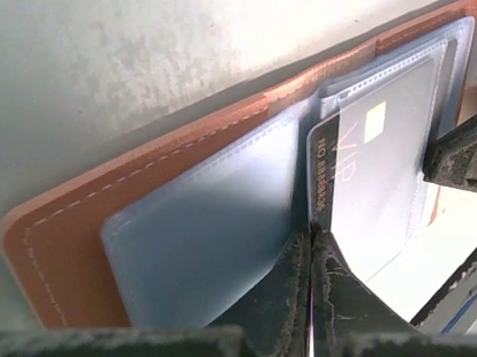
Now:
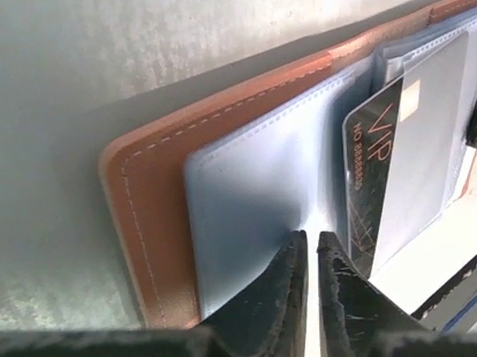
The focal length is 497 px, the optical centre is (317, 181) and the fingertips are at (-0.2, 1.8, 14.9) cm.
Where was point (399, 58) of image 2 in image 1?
[334, 96]
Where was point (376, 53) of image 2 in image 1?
[320, 91]
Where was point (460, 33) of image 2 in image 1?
[409, 63]
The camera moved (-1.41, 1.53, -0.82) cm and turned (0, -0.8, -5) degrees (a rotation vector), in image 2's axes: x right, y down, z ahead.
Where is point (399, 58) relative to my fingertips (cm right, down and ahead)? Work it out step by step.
Match in image 1: (334, 96)
Lens distortion: small
With the camera's turn undone = (334, 96) rotated by (0, 0.8, 5) degrees = (348, 98)
Parallax in x = 348 - 399 = -51 px
Pixels from centre = 348 - 317 = 31 px
Depth = (focal length × move right - pixels from centre × move ahead) / parallax = (497 × (-1.41) - 31 × (-0.82)) / (-51) = (-700.77 - (-25.42)) / (-51) = -675.35 / (-51) = 13.2 cm
Right of the camera = (x - centre x) × depth / focal length = (399 - 317) × 13.2 / 497 = 2.2 cm
Down from the camera = (y - centre y) × depth / focal length = (58 - 181) × 13.2 / 497 = -3.3 cm
Offset = (right, down, depth) - fingertips = (2.2, -3.3, 13.2) - (-0.2, 1.8, 14.9) = (2.4, -5.1, -1.7) cm
Between the fingers? no
